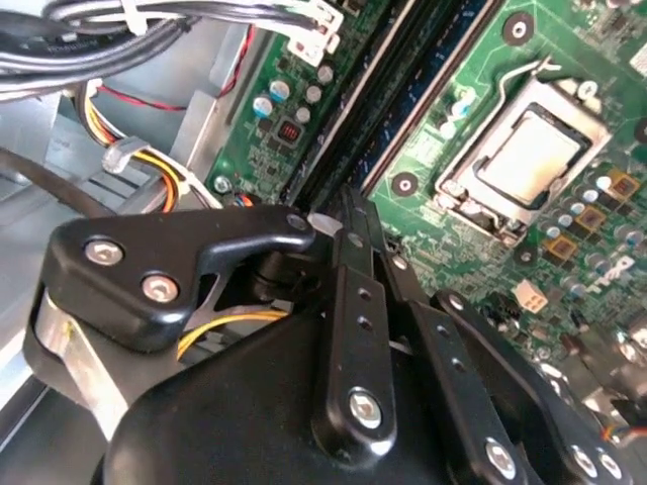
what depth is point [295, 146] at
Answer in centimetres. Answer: It's 17 centimetres away.
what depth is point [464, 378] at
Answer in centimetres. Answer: It's 8 centimetres away.
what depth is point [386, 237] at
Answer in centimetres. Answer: It's 20 centimetres away.
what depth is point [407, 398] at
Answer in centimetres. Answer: It's 8 centimetres away.
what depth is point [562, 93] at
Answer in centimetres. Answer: It's 16 centimetres away.
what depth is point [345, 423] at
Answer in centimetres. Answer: It's 6 centimetres away.
